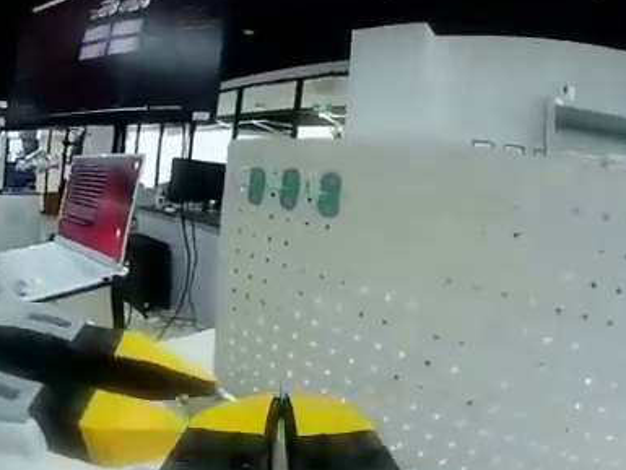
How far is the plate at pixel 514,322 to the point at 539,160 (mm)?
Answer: 130 millimetres
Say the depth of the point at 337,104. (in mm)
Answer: 3664 millimetres
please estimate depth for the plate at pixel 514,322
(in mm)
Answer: 242 millimetres
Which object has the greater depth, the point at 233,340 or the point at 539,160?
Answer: the point at 233,340
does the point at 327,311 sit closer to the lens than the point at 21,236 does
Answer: yes
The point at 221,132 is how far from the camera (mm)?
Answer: 4418 millimetres
